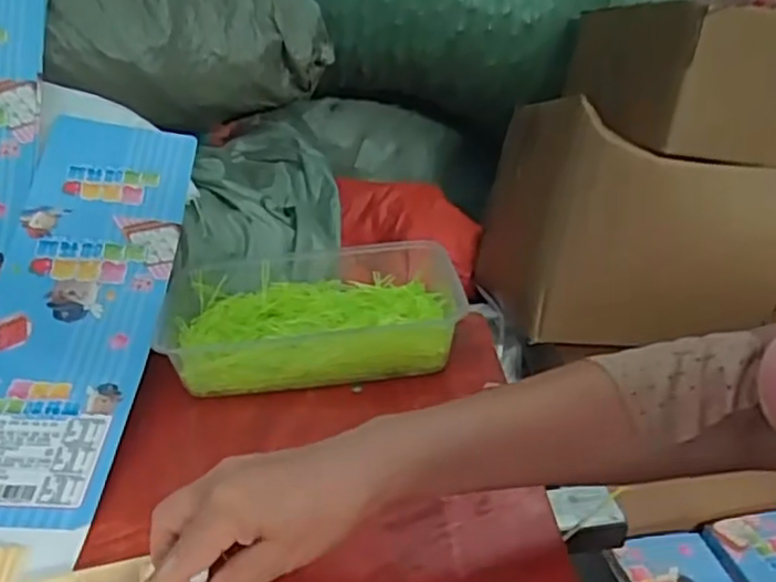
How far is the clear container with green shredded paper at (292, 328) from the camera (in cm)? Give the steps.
Endpoints: (154, 346), (468, 304)
Real size ≈ 26.7 cm
Size in pixels = √((468 − 154)² + (346 − 304)²) = 317 px
Focal length ≈ 730 px
Depth = focal length × real size / size in pixels = 730 × 26.7 / 317 = 61.5 cm
